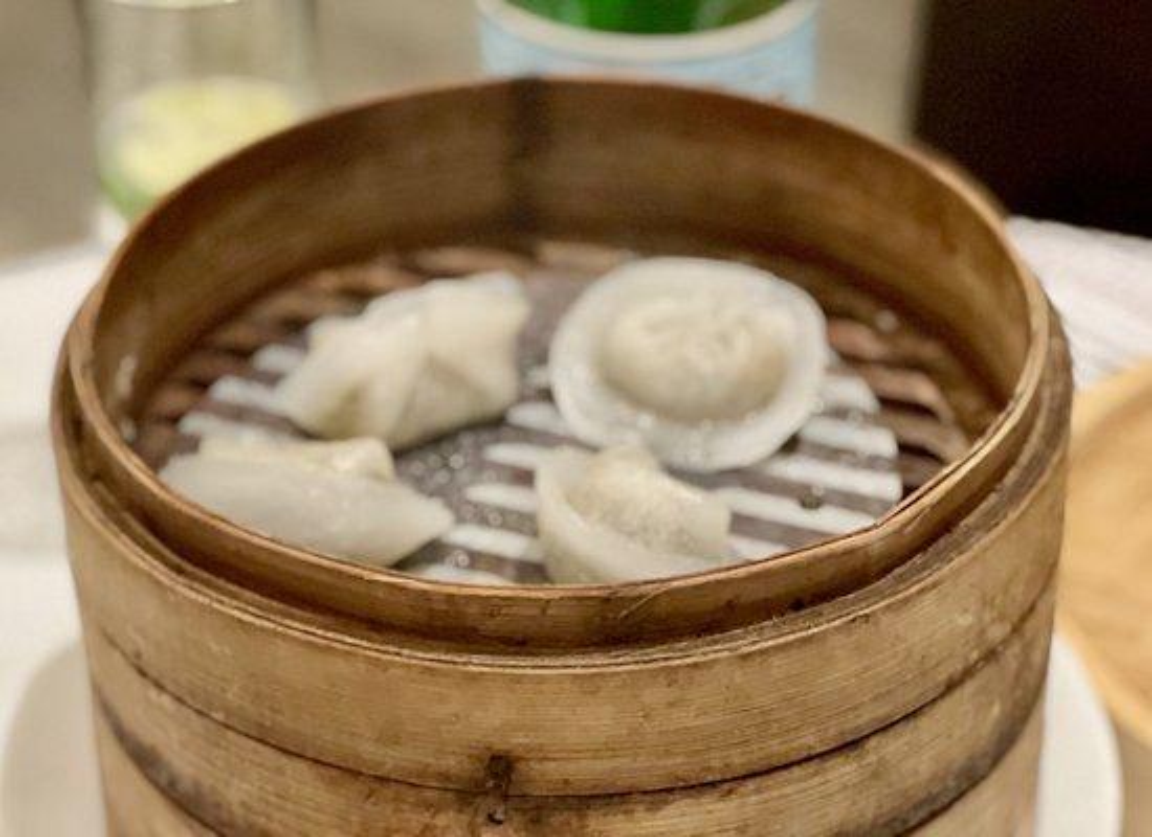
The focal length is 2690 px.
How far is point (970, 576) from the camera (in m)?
0.458
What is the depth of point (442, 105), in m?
0.597
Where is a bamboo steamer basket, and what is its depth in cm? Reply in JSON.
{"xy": [566, 666], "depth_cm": 43.4}
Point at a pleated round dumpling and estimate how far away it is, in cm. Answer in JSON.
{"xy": [690, 360], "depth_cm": 56.7}
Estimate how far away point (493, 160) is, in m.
0.609
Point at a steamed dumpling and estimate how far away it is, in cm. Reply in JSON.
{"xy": [313, 494], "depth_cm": 51.7}
